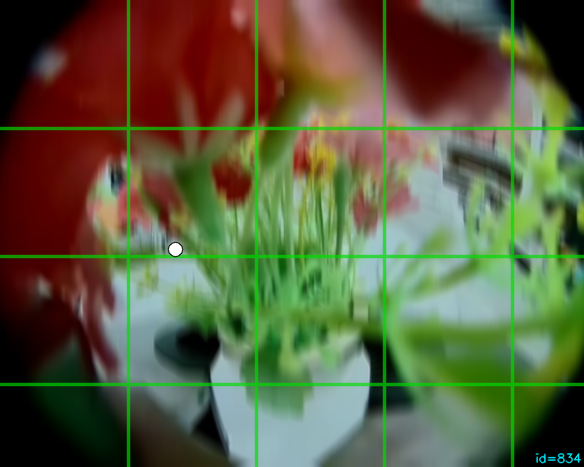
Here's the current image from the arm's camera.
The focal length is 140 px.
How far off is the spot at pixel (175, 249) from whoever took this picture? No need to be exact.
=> 104 cm
